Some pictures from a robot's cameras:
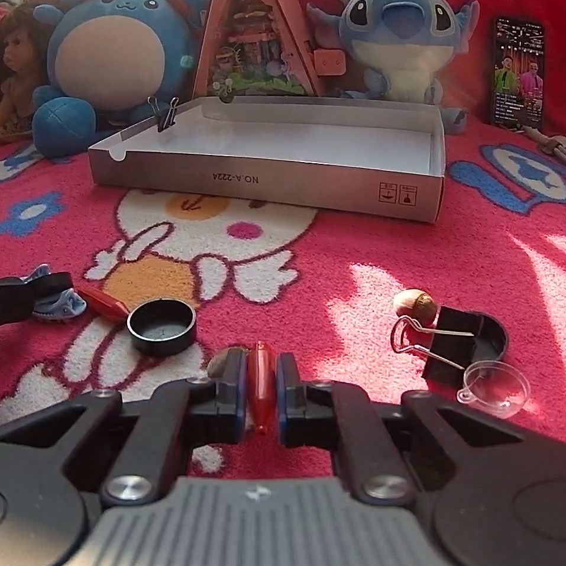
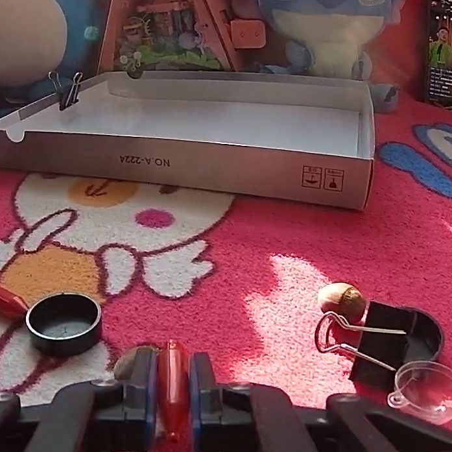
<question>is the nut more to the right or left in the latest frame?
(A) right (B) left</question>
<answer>A</answer>
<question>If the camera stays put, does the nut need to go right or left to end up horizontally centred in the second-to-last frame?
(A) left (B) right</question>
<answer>A</answer>
